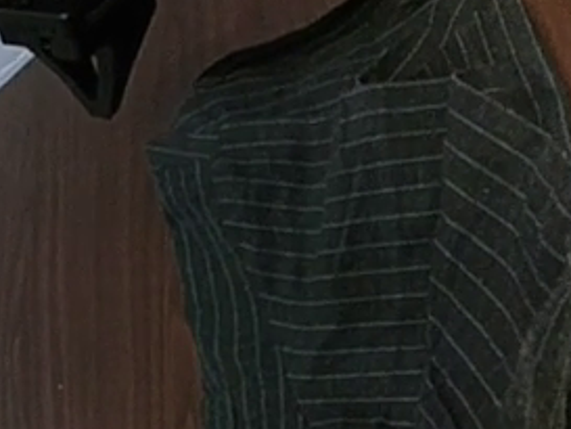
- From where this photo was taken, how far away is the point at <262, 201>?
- 37 cm
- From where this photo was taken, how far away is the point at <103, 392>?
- 45 cm
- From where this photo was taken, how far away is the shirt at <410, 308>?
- 31 cm
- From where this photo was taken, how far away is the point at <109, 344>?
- 46 cm
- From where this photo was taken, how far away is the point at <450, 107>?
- 32 cm
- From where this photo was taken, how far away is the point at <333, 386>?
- 32 cm
